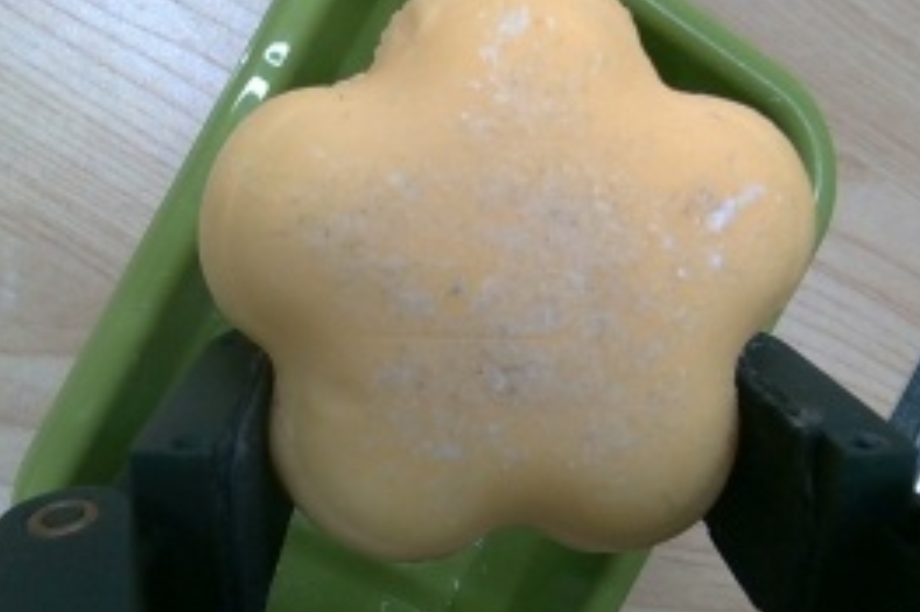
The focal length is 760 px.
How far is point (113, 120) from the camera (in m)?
0.137
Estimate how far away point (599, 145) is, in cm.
7.2
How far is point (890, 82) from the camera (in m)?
0.165
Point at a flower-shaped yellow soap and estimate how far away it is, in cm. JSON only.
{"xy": [505, 225], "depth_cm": 7.1}
